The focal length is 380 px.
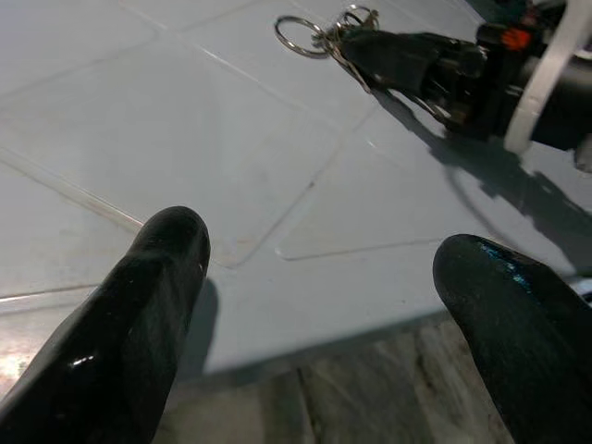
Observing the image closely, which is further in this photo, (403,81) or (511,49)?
(403,81)

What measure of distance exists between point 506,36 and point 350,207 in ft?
0.363

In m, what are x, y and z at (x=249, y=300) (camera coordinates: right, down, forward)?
(-0.017, 0.025, 0.124)

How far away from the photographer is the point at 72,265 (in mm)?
110

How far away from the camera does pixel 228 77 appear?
0.185m

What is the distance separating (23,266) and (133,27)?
0.131 metres

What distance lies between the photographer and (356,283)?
0.144 meters

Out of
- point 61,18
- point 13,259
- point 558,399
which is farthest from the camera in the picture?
point 61,18

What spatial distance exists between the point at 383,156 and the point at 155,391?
159 millimetres

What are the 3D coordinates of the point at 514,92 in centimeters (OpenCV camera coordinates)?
(10.1, -6.3, 17.6)

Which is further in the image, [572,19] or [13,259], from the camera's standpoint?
[572,19]

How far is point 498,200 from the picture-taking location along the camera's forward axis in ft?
0.690

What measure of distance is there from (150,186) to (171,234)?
59 mm

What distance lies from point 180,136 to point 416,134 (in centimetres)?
13.4

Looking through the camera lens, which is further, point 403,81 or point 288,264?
point 403,81

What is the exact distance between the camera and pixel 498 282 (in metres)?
0.076

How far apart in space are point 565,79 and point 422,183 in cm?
7.5

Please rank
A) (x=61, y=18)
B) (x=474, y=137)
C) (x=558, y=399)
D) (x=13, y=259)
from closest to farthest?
(x=558, y=399) < (x=13, y=259) < (x=61, y=18) < (x=474, y=137)

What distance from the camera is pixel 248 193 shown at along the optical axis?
0.149 m

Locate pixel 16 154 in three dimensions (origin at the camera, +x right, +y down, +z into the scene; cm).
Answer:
(-9.4, -2.4, 12.3)

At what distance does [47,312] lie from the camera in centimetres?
10.1

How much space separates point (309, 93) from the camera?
0.202m

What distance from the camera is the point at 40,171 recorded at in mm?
123
